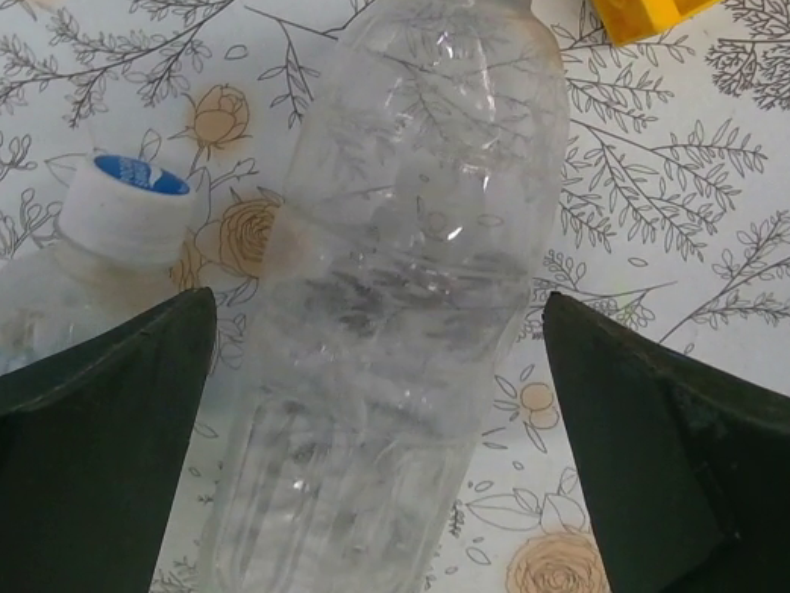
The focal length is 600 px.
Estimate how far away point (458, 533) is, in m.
0.209
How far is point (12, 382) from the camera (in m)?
0.088
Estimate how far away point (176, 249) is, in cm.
15.7
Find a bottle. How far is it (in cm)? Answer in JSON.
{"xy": [55, 298], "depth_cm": 14.4}
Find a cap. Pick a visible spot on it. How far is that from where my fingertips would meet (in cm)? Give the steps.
Where the fingertips would meet: pixel (379, 306), depth ≈ 14.9 cm
Cap: pixel (126, 213), depth ≈ 14.2 cm
Ahead = object depth - fingertip depth = 14.2 - 14.9 = -0.7 cm
Right of the fingertips ≈ -6.1 cm
Down from the fingertips ≈ -2.3 cm
Distance = √(ahead² + right² + down²) = √((-0.7)² + (-6.1)² + (-2.3)²) = 6.6 cm
